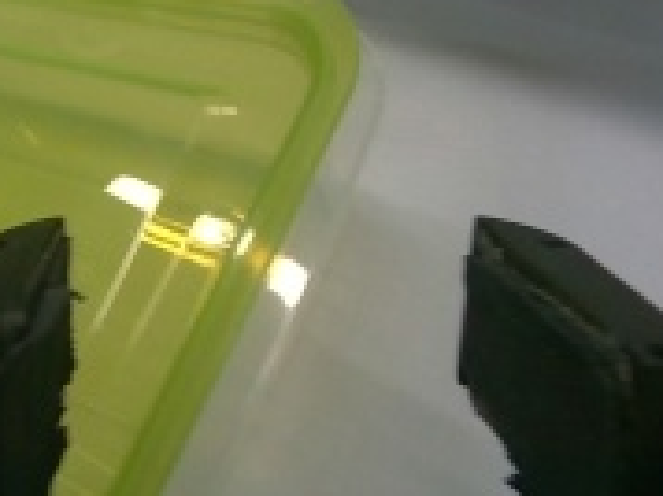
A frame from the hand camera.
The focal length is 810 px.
Is it the case that the spot at pixel (x=220, y=446) is closer to the camera than the spot at pixel (x=90, y=16)? Return a boolean.

True

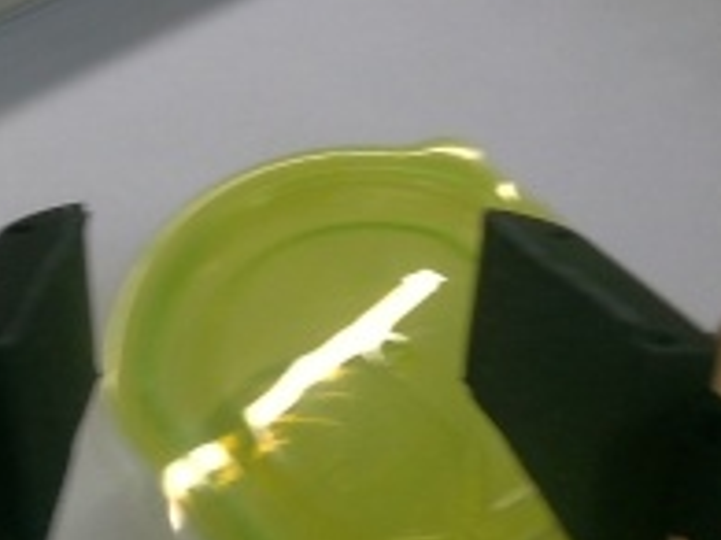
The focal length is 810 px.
Is it the case that the spot at pixel (x=659, y=212) is closer to the camera than the spot at pixel (x=293, y=268)? Return a boolean.

False

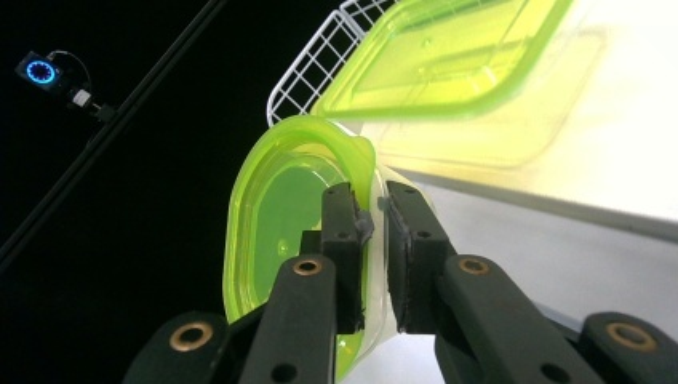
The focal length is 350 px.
Is it the case that the spot at pixel (x=590, y=264) is closer to the camera than the spot at pixel (x=195, y=221)? Return a boolean.

True

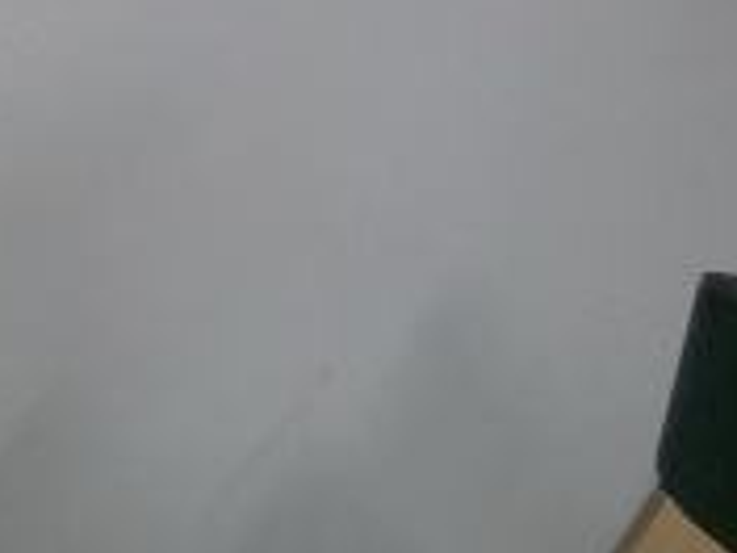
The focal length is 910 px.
Is it the case that the spot at pixel (x=48, y=152) is closer to the camera than the spot at pixel (x=596, y=73)? Return a boolean.

True

